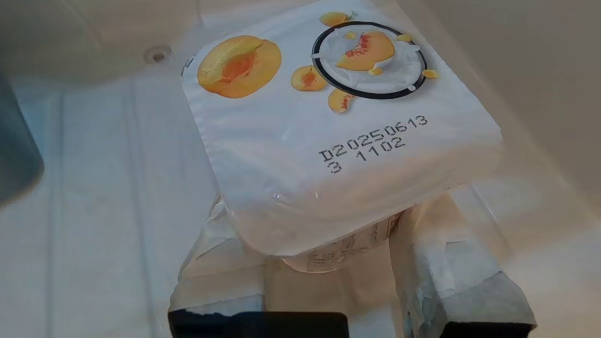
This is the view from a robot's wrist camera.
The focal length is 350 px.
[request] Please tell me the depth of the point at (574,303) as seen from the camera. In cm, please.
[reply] 12.5 centimeters.
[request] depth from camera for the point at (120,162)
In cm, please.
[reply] 14.7 centimeters.
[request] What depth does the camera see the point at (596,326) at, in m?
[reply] 0.121 meters.
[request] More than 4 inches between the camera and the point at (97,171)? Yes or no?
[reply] Yes.
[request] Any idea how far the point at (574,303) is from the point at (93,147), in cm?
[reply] 19.3 centimeters.
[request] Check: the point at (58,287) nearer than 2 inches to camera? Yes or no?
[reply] No.
